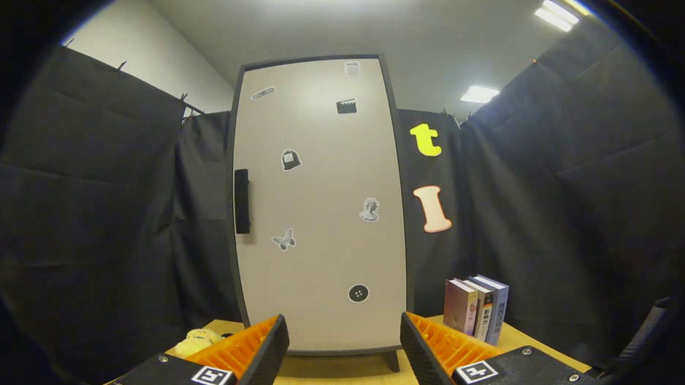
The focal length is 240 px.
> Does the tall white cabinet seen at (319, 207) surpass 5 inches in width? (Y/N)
Y
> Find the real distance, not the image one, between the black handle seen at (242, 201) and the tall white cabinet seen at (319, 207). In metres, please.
0.146 metres
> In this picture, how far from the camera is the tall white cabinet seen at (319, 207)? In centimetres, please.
43.1 centimetres
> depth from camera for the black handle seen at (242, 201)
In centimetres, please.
41.7 centimetres
